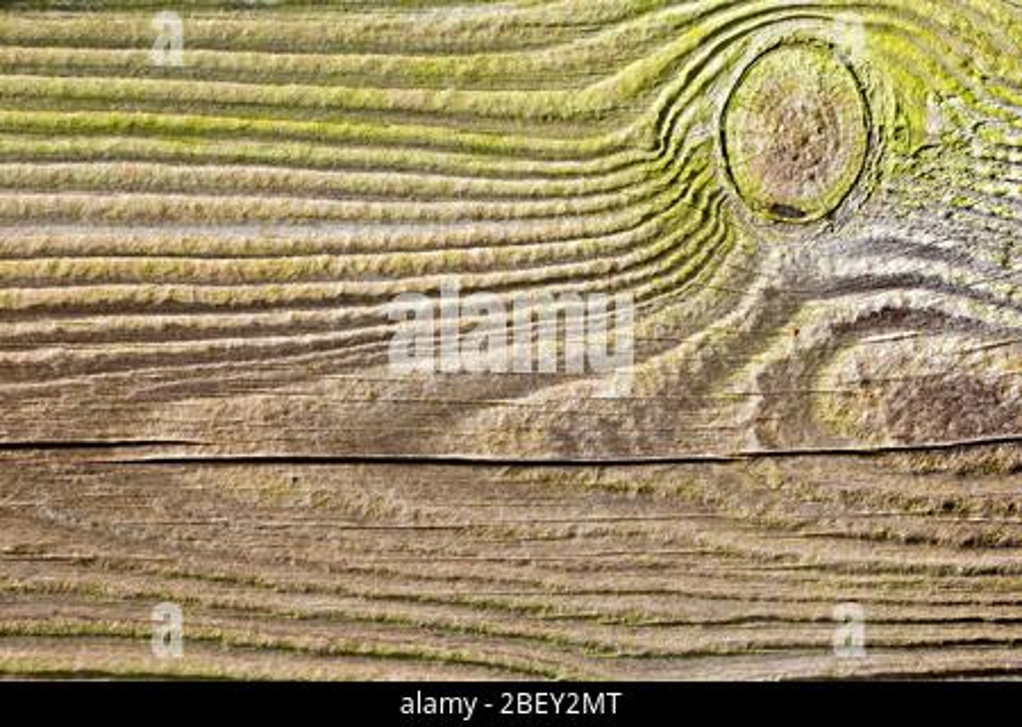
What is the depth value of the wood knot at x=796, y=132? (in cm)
around 35.0 centimetres

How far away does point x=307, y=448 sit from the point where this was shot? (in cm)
around 35.8 centimetres

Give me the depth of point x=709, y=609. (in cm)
around 36.5 centimetres

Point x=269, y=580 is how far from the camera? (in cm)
around 36.1 centimetres

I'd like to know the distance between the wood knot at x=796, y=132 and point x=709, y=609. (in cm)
around 9.5 centimetres

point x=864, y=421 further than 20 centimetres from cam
yep

